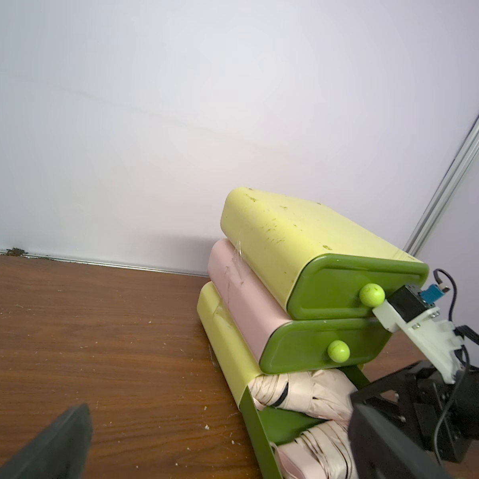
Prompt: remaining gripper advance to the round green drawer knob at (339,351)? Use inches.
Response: 6.4

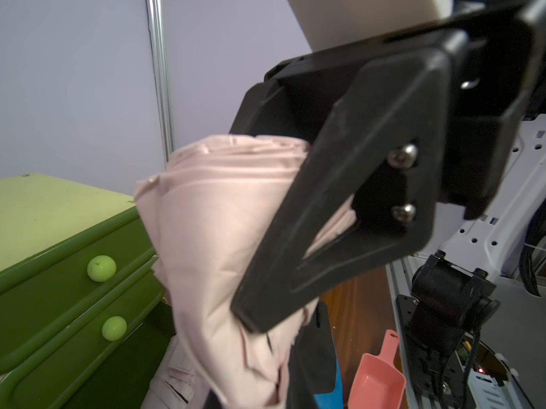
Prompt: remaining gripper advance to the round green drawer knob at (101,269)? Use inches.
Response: 4.4

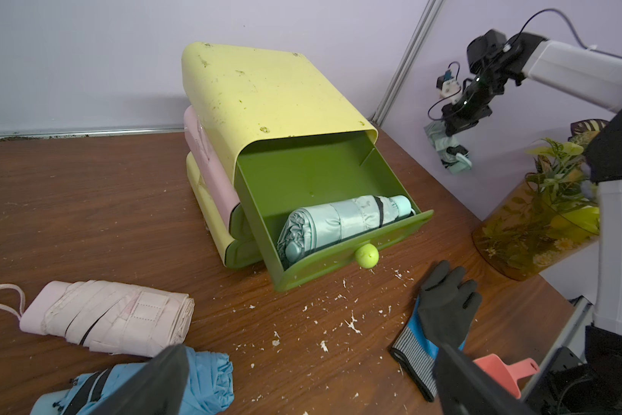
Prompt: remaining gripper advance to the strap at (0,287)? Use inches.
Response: 6.3

